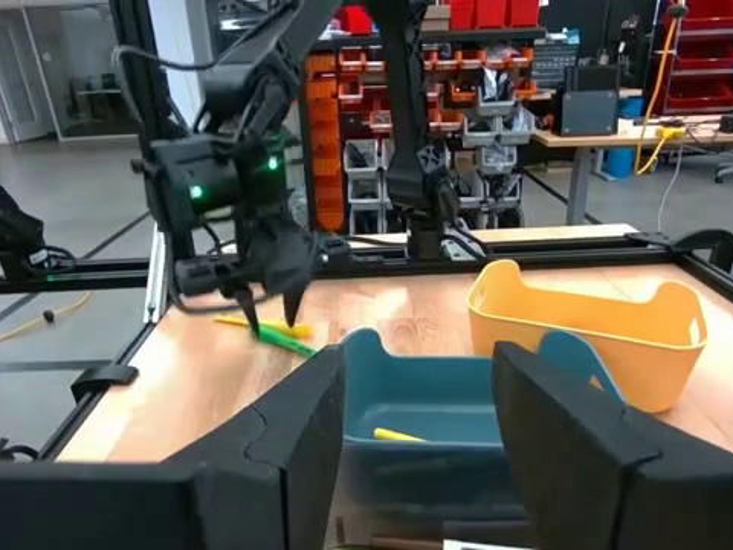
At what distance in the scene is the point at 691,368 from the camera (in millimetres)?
398

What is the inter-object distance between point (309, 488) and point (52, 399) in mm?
2123

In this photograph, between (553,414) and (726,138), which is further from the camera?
(726,138)

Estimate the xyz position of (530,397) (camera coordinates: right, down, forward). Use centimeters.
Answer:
(2.8, 2.1, 8.5)

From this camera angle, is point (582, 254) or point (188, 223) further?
point (582, 254)

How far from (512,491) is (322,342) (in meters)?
0.298

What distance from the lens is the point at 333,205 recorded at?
266.7cm

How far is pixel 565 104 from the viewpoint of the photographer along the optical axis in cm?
214.5

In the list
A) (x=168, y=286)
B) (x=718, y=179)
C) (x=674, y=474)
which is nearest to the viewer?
(x=674, y=474)

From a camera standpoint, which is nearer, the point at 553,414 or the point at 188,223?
the point at 553,414

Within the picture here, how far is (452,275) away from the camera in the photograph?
71.2 centimetres

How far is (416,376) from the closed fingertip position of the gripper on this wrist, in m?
0.338

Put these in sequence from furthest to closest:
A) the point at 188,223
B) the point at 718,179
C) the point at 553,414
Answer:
the point at 718,179, the point at 188,223, the point at 553,414

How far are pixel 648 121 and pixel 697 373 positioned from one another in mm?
2249

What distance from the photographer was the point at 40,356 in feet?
6.836

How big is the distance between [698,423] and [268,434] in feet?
1.545

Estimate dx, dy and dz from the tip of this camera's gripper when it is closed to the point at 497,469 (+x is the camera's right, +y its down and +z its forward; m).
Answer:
(0.069, 0.101, 0.192)

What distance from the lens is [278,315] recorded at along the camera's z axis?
2.063ft

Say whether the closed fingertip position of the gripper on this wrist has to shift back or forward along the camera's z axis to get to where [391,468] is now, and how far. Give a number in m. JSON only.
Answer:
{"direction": "forward", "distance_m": 0.196}

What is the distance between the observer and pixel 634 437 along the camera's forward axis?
2.50 inches

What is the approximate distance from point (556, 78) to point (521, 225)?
694 mm

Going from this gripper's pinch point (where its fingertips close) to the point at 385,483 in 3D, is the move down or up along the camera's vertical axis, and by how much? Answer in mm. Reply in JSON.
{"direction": "down", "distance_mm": 113}

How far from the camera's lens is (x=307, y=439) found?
0.228ft

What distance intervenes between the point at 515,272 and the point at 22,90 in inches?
247.14

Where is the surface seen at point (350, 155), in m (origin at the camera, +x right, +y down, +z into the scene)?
(-0.080, -0.598, 2.465)

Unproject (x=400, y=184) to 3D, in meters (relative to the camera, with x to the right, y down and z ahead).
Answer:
(0.047, -0.124, 0.676)

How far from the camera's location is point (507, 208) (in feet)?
7.619
